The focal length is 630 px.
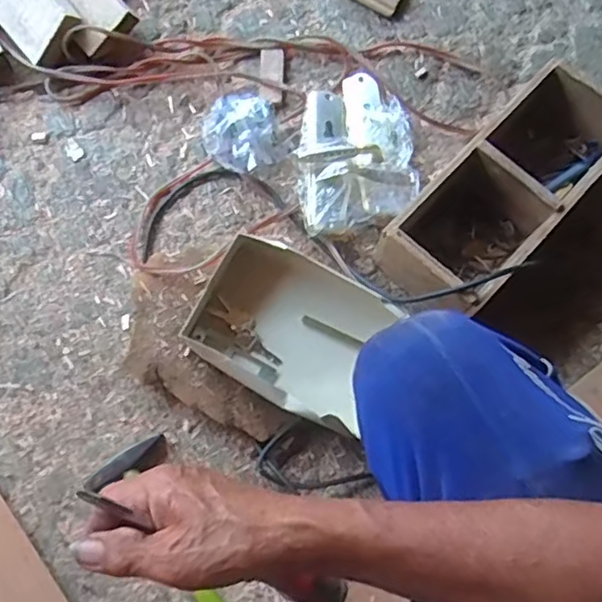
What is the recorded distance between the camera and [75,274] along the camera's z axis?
73.6cm

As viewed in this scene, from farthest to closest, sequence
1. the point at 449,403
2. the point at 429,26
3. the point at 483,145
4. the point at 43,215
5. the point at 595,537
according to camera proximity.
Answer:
1. the point at 429,26
2. the point at 43,215
3. the point at 483,145
4. the point at 449,403
5. the point at 595,537

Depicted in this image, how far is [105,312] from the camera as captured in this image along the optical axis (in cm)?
72.4

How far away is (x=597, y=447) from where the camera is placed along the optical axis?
1.334 feet

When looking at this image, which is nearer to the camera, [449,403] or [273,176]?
[449,403]

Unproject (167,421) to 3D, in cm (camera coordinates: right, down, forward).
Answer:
(-14.7, 13.2, 69.7)

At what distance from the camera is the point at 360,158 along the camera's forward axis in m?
0.749

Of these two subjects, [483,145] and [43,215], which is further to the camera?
[43,215]

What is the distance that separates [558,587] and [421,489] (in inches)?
4.42

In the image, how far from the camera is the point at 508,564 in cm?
35.1

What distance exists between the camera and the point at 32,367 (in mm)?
709

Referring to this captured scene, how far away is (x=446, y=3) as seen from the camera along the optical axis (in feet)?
2.730

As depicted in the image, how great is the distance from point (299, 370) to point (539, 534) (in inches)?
15.07

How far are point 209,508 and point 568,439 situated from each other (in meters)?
0.229

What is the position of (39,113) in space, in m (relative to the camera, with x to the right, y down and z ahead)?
(-0.332, -0.238, 0.789)

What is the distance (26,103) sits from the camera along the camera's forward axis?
792mm

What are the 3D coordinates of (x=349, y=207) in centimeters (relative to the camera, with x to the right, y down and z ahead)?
(5.7, -11.0, 74.1)

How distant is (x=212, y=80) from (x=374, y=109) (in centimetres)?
21.2

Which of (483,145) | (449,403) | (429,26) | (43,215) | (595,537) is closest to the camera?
(595,537)

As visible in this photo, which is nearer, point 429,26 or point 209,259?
point 209,259

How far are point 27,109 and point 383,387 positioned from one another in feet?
2.007

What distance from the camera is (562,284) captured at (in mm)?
717

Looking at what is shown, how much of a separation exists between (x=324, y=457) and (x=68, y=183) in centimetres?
44.4
